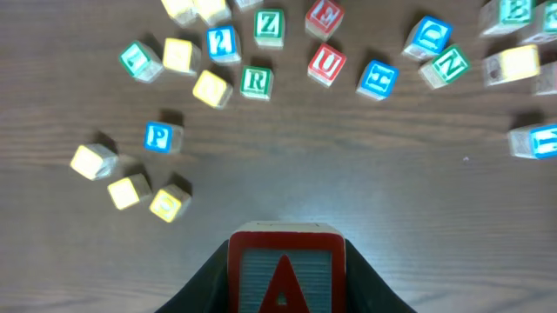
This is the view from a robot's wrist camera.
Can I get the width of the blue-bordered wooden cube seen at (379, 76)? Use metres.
About 0.034 metres, judging by the image.

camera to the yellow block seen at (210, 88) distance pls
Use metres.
It's 0.307 metres away.

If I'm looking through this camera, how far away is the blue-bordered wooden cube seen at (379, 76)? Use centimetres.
Estimated at 28.9 centimetres.

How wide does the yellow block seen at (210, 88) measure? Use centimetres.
3.2 centimetres wide.

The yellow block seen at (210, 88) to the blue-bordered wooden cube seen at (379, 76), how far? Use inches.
Somewhere around 7.1 inches.

